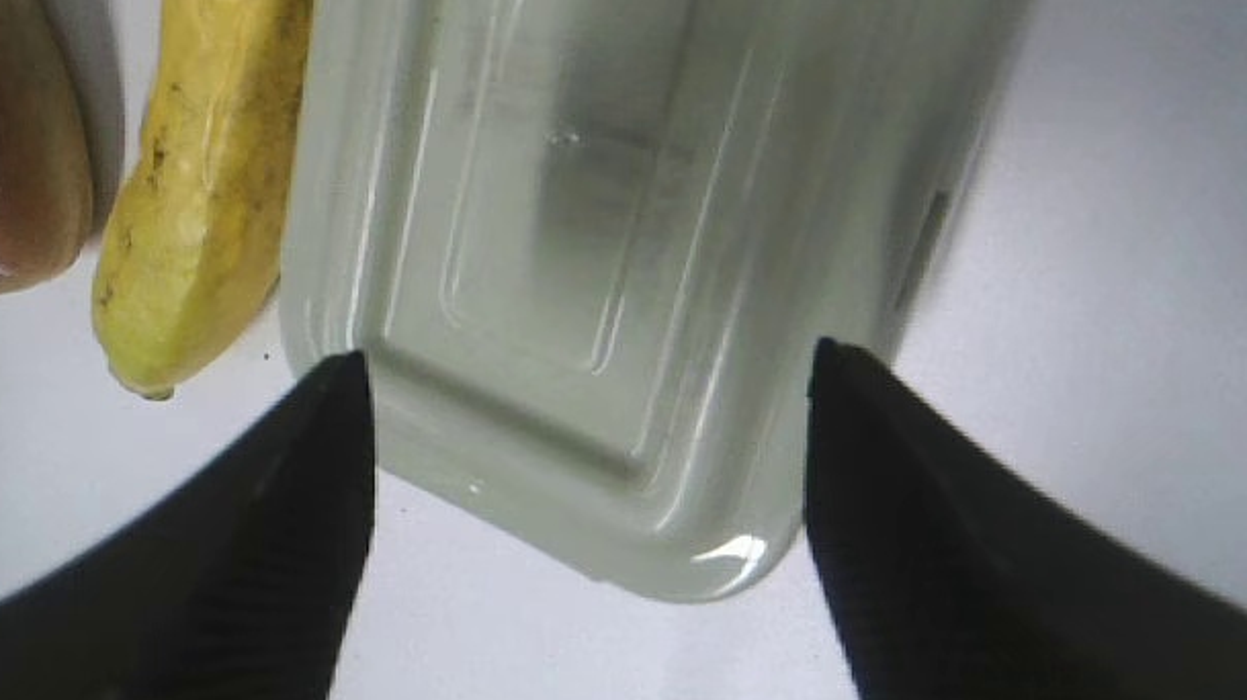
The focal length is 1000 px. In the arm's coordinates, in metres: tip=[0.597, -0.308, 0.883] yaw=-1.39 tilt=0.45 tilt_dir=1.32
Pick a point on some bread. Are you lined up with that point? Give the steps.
Bread: pixel (11, 144)
Where the gripper would land: (664, 334)
Error right in the picture ≈ -0.177 m
Error up in the picture ≈ 0.009 m
Picture right, in the arm's axes = (cos(yaw), sin(yaw)) = (cos(-1.39), sin(-1.39)) = (0.180, -0.984)
Picture up, in the arm's axes = (-sin(yaw), cos(yaw)) = (0.984, 0.180)
Move = error right × picture right + error up × picture up = -0.177 × (0.180, -0.984) + 0.009 × (0.984, 0.180) = (-0.023, 0.176) m
Goal = tip + move = (0.597, -0.308) + (-0.023, 0.176) = (0.574, -0.132) m
Distance to move = √((-0.023)² + 0.176²) = 0.177 m
Lined up (within 0.02 m)? 0.177 ≥ 0.02, so no
